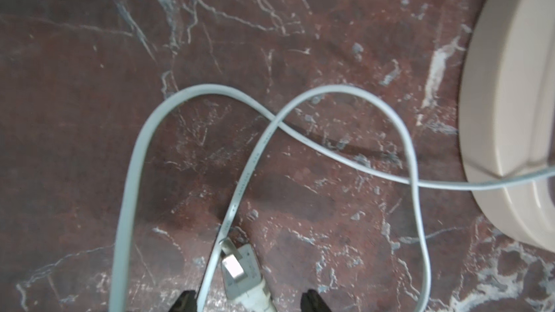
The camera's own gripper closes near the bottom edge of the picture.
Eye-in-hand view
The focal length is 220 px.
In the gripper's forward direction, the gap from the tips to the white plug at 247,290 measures 0.8 cm.
